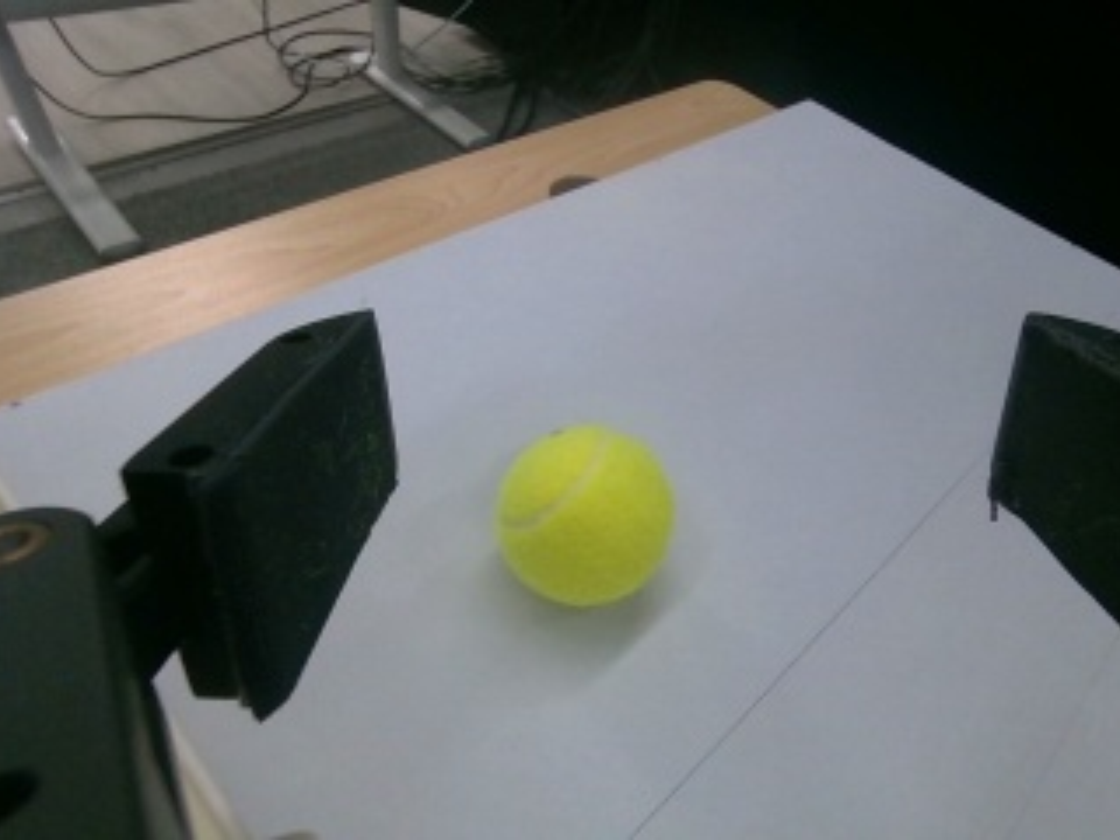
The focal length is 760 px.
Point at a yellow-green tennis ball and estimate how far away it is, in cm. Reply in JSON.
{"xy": [582, 523], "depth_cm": 25.7}
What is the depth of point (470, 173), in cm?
54.1
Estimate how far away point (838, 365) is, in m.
0.422
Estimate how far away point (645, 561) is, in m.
0.271
